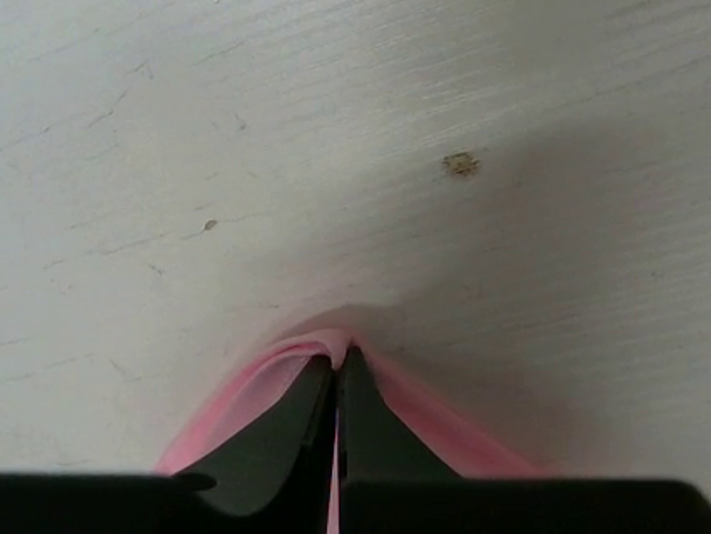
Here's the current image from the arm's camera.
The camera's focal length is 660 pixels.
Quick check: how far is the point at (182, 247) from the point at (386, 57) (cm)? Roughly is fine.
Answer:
Roughly 6 centimeters in a straight line.
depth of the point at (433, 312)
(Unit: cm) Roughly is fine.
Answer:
Approximately 14 centimeters.
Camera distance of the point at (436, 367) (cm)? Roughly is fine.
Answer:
I'd estimate 14 centimeters.
